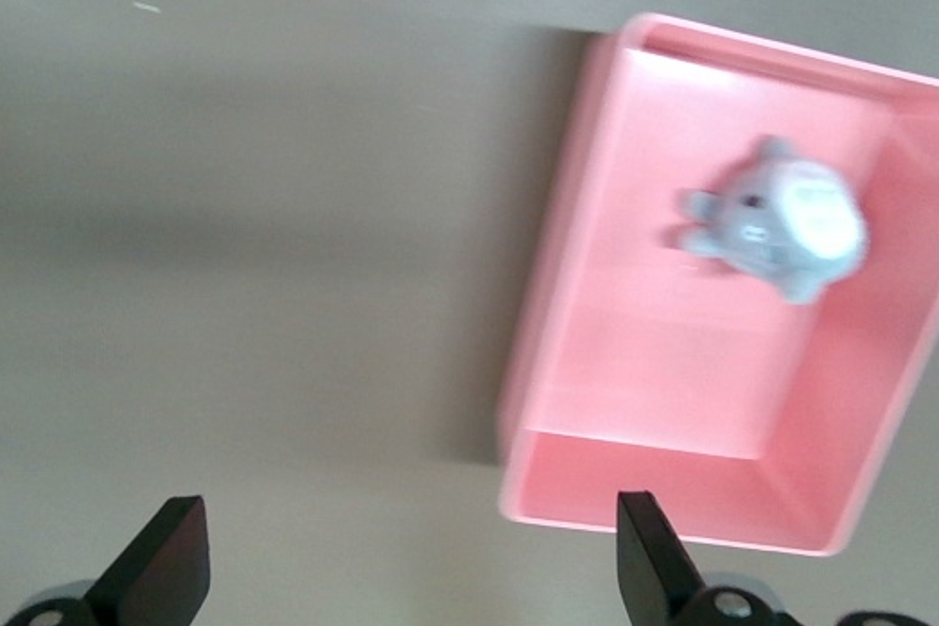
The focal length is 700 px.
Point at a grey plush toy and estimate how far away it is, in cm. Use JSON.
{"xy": [787, 223], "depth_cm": 43.2}
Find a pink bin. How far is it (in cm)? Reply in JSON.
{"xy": [666, 375], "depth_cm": 53.7}
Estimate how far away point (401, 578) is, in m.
0.576
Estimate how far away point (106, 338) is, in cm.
49.3
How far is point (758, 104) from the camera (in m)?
0.477
